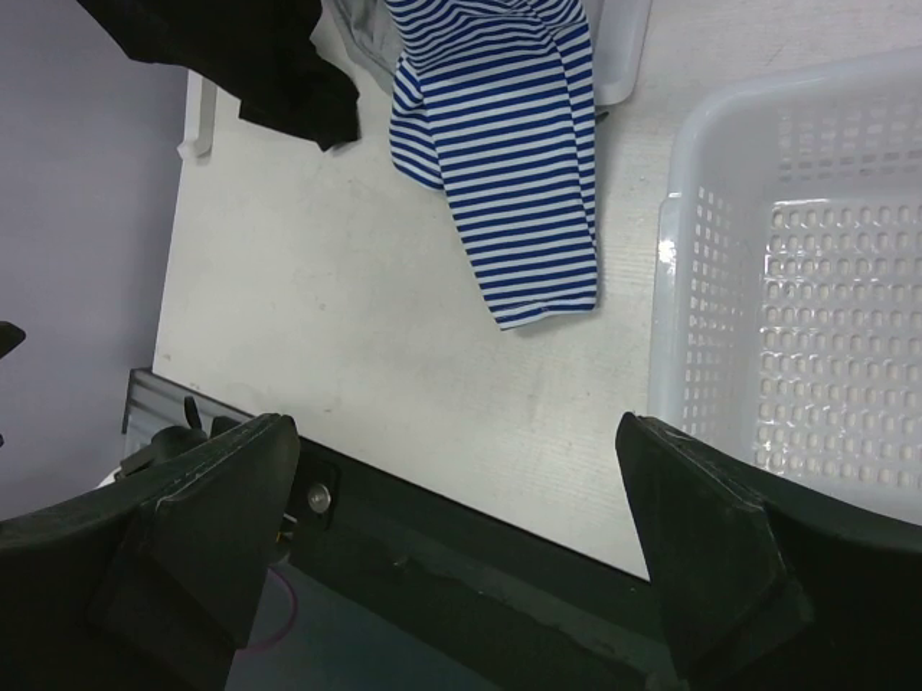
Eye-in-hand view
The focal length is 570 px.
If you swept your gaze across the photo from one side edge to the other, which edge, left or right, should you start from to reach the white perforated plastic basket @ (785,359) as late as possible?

Left.

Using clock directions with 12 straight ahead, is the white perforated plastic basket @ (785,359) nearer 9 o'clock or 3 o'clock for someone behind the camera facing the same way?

3 o'clock.

